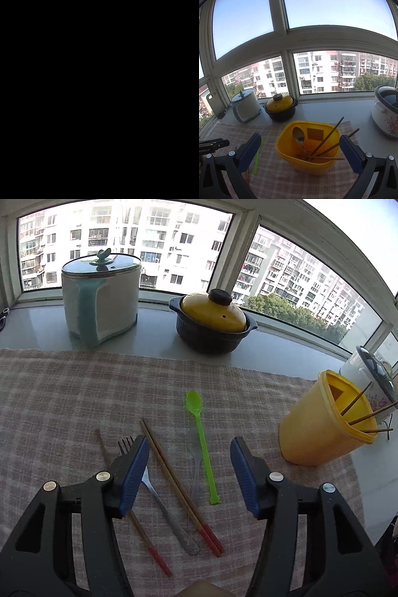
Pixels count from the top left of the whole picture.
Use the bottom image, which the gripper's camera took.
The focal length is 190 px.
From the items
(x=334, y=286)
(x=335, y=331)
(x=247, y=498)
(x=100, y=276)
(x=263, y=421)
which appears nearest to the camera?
(x=247, y=498)

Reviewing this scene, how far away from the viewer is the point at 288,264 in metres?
0.420

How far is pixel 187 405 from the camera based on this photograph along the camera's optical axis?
0.290 metres

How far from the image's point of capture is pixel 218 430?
29.6 centimetres

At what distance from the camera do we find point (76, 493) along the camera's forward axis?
0.062 metres

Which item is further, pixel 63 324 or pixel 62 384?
pixel 63 324

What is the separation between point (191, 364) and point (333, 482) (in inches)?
15.44

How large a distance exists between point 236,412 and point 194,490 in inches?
6.08

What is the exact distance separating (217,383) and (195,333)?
104 mm

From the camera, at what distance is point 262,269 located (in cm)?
44.1

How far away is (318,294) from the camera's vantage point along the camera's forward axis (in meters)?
0.503

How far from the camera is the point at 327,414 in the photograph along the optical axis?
0.670 ft

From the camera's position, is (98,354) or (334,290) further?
(334,290)

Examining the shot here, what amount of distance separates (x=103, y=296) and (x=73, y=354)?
0.130 metres

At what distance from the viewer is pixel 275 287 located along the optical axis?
49.1 cm

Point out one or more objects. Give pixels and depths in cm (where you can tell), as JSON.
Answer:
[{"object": "checked cloth", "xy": [34, 398], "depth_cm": 22.4}, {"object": "green plastic spoon", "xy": [194, 402], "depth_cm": 29.3}, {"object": "yellow lid", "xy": [214, 321], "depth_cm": 33.2}, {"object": "holder", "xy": [322, 425], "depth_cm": 21.4}, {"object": "glass lid", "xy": [78, 266]}, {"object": "clear plastic spoon", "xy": [195, 474]}]

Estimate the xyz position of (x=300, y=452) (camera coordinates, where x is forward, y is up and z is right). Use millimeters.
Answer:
(263, -87, 163)

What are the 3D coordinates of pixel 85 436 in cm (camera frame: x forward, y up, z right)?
(22.5, -5.6, -15.7)
